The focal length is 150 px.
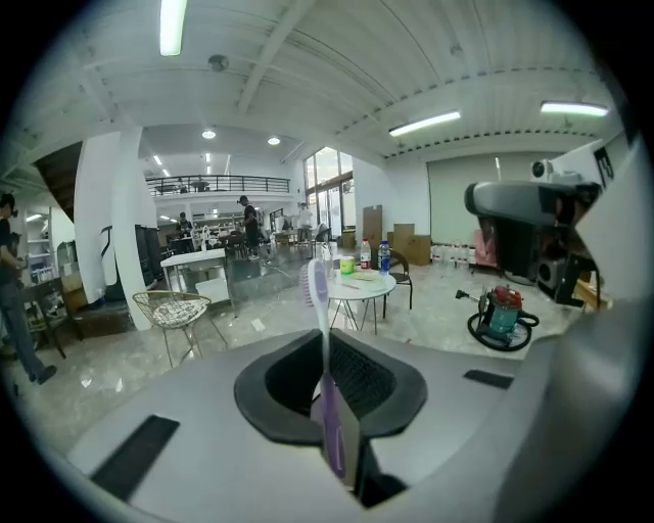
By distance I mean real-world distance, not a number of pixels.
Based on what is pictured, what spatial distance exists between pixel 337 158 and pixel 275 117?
10.118 ft

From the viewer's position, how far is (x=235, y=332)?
1.361 m

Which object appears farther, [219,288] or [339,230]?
[339,230]

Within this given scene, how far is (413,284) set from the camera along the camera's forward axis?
228.6 cm

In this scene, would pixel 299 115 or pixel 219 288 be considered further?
pixel 299 115

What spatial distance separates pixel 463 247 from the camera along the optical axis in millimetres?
2748

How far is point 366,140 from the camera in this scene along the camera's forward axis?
2842mm

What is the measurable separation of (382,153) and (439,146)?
1.436 meters

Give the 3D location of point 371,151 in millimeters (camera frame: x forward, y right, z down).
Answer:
(3377, 1175, -2657)

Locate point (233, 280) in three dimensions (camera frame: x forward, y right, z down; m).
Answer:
(2.074, -1.355, 0.358)

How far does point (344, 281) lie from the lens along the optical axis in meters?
0.867

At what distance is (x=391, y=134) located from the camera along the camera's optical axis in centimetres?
205.0

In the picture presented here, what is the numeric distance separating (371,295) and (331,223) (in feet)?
16.199

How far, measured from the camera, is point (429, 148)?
9.240 ft

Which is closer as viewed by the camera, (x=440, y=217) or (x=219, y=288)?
(x=219, y=288)

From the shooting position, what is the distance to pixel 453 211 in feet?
9.771

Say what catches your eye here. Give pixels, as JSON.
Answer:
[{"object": "toothbrush", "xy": [323, 336]}]

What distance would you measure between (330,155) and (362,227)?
2.623 meters
